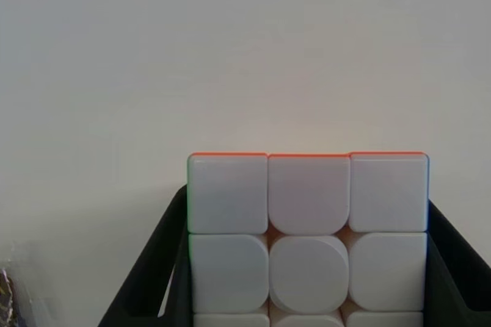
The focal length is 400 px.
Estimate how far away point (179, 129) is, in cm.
17.6
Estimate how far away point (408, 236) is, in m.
0.101
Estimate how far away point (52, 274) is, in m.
0.174
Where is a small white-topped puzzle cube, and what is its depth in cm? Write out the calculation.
Pixel: (306, 176)
Endpoints: (268, 194), (349, 194)
Apparent span = 349 - 268 = 81 px
Actual span ≈ 2.0 cm
Depth = focal length × actual span / apparent span = 400 × 2.0 / 81 = 9.9 cm
